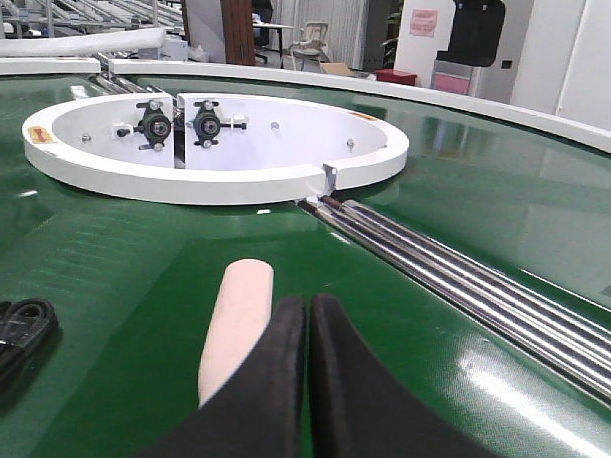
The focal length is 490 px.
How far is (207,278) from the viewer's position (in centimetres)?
47.1

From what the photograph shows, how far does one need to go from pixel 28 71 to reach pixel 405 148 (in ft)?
3.520

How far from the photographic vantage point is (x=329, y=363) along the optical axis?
0.086 metres

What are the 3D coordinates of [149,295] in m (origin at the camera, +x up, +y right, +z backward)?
(-0.058, -0.137, -0.438)

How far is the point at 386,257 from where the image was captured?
21.50 inches

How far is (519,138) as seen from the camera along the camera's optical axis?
1.155 metres

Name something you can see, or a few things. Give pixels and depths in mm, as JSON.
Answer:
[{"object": "broom", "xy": [237, 316], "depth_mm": 324}]

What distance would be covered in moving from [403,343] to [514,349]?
0.092 metres

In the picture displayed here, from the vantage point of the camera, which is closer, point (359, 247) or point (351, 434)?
point (351, 434)

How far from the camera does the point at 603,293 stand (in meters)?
0.518

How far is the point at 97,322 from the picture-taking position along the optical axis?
400 millimetres

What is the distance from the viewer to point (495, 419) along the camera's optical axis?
13.38 inches

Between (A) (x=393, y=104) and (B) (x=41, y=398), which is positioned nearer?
(B) (x=41, y=398)

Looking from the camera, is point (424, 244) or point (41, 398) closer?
point (41, 398)

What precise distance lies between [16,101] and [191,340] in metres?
0.914

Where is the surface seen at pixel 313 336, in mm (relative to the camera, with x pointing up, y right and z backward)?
(-22, 2, -102)

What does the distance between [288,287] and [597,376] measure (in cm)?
26.1

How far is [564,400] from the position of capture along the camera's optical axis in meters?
0.362
